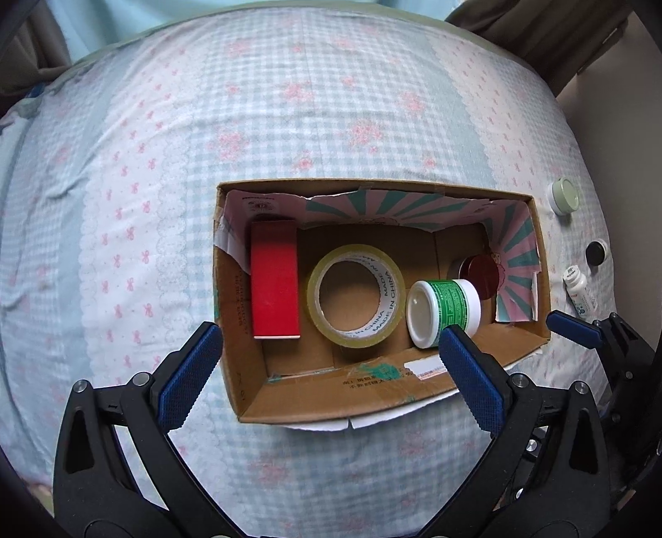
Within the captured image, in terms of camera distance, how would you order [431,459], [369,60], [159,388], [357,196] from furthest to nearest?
[369,60] > [431,459] > [357,196] > [159,388]

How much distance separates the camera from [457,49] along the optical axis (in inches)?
13.27

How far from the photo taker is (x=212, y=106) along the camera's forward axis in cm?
25.9

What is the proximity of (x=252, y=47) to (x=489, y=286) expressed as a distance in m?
0.48

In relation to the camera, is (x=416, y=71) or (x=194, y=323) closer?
(x=194, y=323)

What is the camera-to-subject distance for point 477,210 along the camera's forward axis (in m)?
0.23

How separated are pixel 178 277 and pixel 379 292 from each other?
0.21 m

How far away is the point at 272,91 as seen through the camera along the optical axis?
0.27 meters

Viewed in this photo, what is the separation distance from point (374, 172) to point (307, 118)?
0.353 ft

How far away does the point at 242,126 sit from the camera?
26.2 centimetres

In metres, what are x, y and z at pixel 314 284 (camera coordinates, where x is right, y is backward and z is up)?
(-0.014, -0.217, -0.013)

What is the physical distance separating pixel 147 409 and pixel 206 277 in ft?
0.67

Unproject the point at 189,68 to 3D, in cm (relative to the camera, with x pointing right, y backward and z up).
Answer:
(-22.2, -25.8, 30.5)

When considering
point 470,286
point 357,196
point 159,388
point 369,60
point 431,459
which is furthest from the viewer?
point 369,60

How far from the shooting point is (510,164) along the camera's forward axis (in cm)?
31.8

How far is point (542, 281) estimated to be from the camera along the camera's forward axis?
20.5cm

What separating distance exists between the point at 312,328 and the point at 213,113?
0.941 ft

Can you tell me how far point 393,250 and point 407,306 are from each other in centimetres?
6.3

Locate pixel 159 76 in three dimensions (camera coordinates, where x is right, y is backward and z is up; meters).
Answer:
(-0.276, -0.250, 0.298)

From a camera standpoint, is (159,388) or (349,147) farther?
(349,147)

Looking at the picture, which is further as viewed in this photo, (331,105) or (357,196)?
(331,105)

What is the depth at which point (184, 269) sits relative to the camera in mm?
238

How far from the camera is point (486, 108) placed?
12.88 inches
